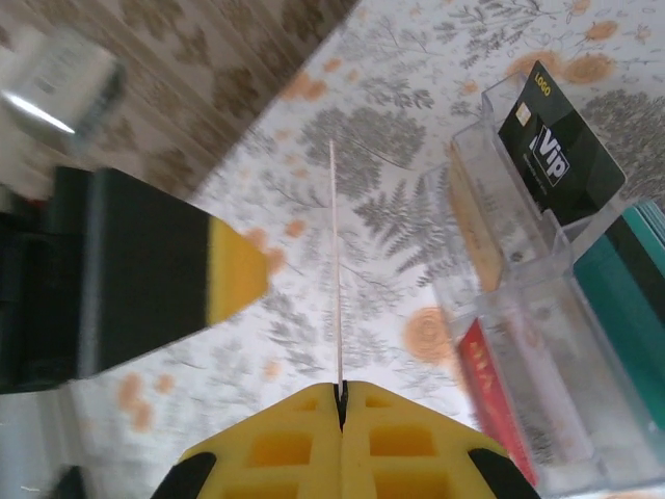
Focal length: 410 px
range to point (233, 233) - 135 mm.
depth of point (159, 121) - 508 mm.
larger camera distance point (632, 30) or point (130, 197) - Point (632, 30).
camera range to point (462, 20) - 406 mm.
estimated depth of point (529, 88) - 215 mm.
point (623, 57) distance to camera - 302 mm.
